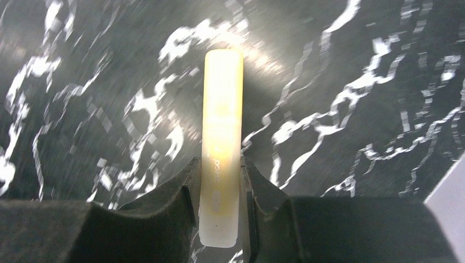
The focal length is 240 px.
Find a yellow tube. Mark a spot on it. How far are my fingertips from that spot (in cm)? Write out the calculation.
Where the fingertips would meet: at (220, 162), depth ~ 14.9 cm
Yellow tube: at (218, 215), depth ~ 13.9 cm
Forward = object depth - fingertip depth = 13.9 - 14.9 = -1.0 cm
Right of the fingertips ~ -0.1 cm
Down from the fingertips ~ 3.0 cm
Distance = sqrt(forward**2 + right**2 + down**2) = sqrt((-1.0)**2 + (-0.1)**2 + 3.0**2) = 3.2 cm
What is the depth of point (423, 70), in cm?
18.1
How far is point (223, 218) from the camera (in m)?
0.140
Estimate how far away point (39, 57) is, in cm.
17.7
